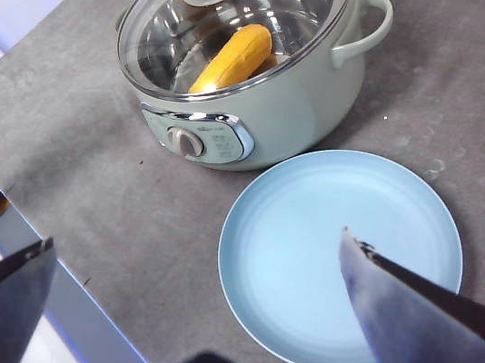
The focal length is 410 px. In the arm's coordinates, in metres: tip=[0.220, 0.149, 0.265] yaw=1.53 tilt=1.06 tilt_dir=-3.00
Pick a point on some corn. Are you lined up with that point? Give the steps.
Corn: at (232, 58)
Spot straight below the gripper: below the picture
Gap right in the picture ≈ -0.015 m
Gap up in the picture ≈ 0.301 m
Picture right, in the arm's axes = (cos(yaw), sin(yaw)) = (cos(1.53), sin(1.53)) = (0.041, 0.999)
Picture up, in the arm's axes = (-sin(yaw), cos(yaw)) = (-0.999, 0.041)
Move = gap right × picture right + gap up × picture up = -0.015 × (0.041, 0.999) + 0.301 × (-0.999, 0.041) = (-0.301, -0.003) m
New position = tip + move = (0.220, 0.149) + (-0.301, -0.003) = (-0.081, 0.146) m
Length of the move = √((-0.301)² + (-0.003)²) = 0.301 m
Lined up (within 0.02 m)? 0.301 ≥ 0.02, so no
